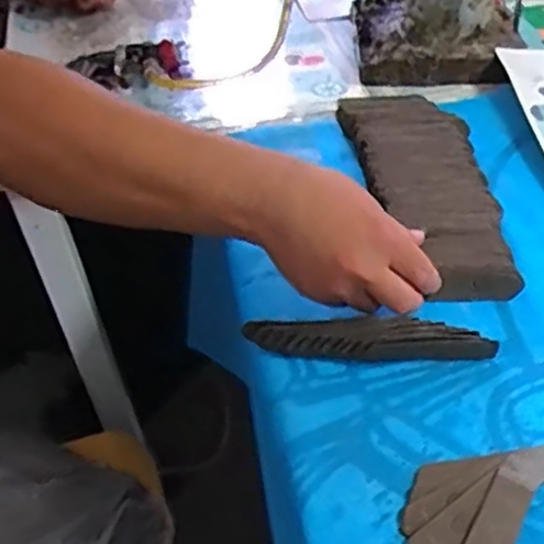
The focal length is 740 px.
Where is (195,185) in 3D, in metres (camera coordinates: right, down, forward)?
(-0.051, -0.059, 0.531)

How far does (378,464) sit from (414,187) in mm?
269

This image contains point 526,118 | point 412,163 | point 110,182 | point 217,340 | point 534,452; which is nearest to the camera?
point 534,452

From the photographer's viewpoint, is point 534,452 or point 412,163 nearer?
point 534,452

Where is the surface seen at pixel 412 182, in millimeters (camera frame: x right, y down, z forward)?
(124, -77, 642)

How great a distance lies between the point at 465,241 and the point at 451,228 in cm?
2.0

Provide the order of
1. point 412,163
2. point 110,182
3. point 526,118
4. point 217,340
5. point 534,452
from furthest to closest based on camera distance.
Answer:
point 217,340 > point 526,118 > point 412,163 > point 110,182 > point 534,452

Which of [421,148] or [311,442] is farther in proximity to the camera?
[421,148]

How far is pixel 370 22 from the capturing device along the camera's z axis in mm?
875

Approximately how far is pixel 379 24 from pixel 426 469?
0.564 meters

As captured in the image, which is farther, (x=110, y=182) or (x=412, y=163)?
(x=412, y=163)

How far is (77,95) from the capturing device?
0.529m

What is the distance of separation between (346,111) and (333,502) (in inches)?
17.34

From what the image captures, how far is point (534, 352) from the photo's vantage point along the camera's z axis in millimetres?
524

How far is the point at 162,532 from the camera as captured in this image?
789 mm

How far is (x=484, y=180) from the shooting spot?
0.655 meters

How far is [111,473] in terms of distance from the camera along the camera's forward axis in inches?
32.44

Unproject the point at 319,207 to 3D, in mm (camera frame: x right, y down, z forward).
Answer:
(34, -44, 512)

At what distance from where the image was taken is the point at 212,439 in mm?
1277

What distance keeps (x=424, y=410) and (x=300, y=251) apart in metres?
0.140

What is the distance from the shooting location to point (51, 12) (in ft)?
3.318

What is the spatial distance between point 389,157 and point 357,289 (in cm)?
19.7

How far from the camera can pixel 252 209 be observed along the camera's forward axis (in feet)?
1.739
